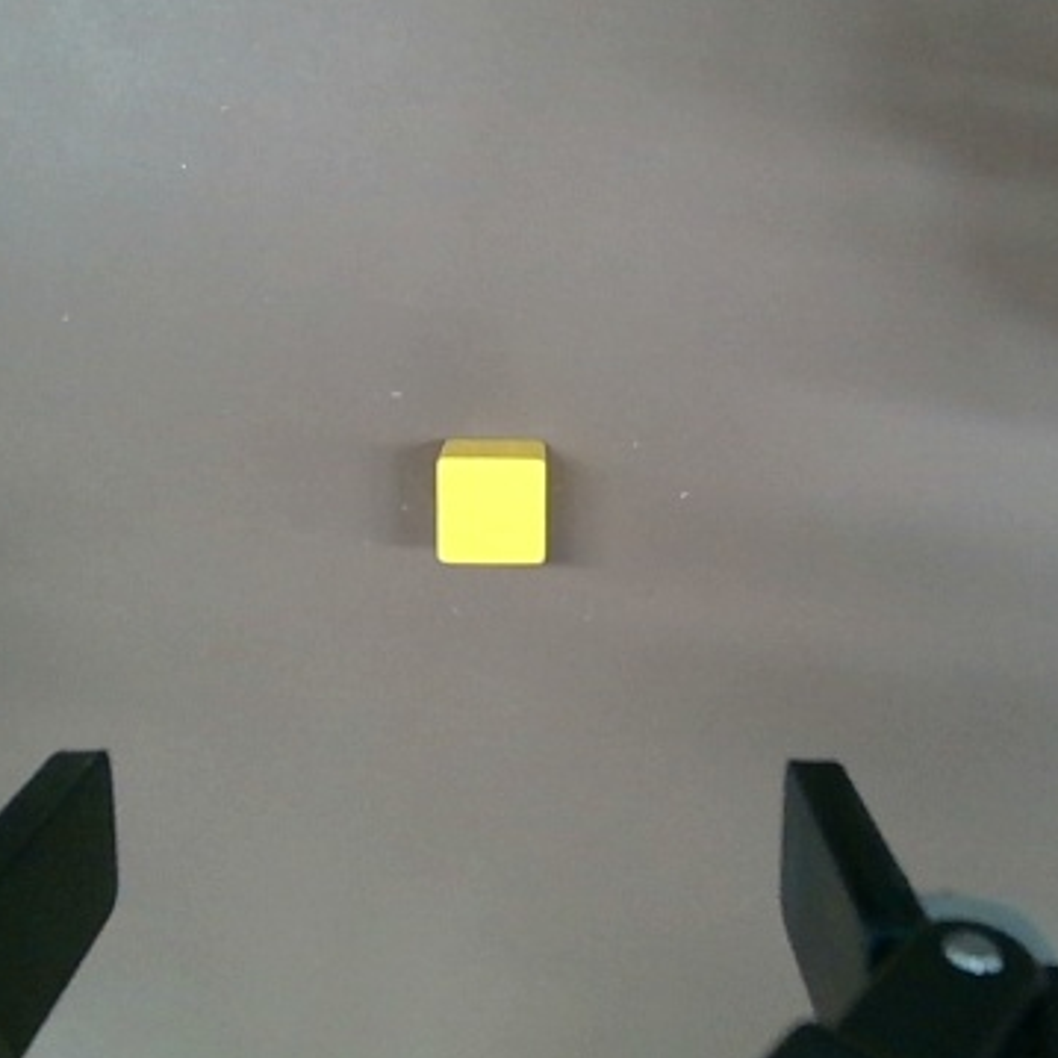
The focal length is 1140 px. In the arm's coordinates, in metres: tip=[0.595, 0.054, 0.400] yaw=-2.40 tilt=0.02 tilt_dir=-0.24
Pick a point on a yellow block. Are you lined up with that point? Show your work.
Yellow block: pixel (490, 478)
Where the gripper would land: (516, 415)
Gap right in the image ≈ -0.011 m
Gap up in the image ≈ -0.022 m
Image right, in the arm's axes = (cos(yaw), sin(yaw)) = (cos(-2.40), sin(-2.40)) = (-0.737, -0.675)
Image up, in the arm's axes = (-sin(yaw), cos(yaw)) = (0.675, -0.737)
Move = gap right * image right + gap up * image up = -0.011 * (-0.737, -0.675) + (-0.022) * (0.675, -0.737) = (-0.007, 0.024) m
Goal = tip + move = (0.595, 0.054) + (-0.007, 0.024) = (0.588, 0.078) m
Length of the move = sqrt((-0.007)^2 + 0.024^2) = 0.025 m
Lined up (within 0.02 m)? 0.025 >= 0.02, so no
